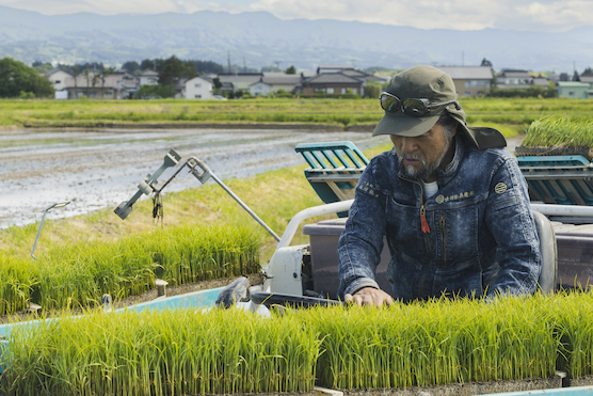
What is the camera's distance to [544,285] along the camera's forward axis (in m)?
3.73

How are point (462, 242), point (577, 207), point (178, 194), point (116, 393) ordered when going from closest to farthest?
point (116, 393), point (462, 242), point (577, 207), point (178, 194)

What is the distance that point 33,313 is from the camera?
439cm

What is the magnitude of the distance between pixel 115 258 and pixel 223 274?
0.81m

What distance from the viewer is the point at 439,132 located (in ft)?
11.2

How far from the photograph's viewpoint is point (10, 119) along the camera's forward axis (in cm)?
5160

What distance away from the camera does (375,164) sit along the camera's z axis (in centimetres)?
360

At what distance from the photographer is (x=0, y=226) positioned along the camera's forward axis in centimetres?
1490

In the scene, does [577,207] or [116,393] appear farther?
[577,207]

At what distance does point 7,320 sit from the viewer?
4290 millimetres

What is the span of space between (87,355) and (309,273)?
7.93ft

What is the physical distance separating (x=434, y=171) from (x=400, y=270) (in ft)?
1.69

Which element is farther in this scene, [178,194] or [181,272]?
[178,194]

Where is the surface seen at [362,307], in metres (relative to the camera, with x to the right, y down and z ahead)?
(0.24, 0.41, 3.21)

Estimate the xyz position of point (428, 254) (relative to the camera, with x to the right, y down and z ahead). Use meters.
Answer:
(0.55, 0.24, 3.63)

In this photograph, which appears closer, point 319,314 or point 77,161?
point 319,314

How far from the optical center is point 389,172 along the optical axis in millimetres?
3595

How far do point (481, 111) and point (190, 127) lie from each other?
1875cm

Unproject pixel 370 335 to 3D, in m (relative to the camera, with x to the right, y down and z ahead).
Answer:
(0.26, 0.48, 3.01)

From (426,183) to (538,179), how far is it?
12.5ft

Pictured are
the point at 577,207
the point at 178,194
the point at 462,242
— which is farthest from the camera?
the point at 178,194

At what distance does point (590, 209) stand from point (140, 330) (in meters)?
2.92

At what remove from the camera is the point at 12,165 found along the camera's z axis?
27.1 meters
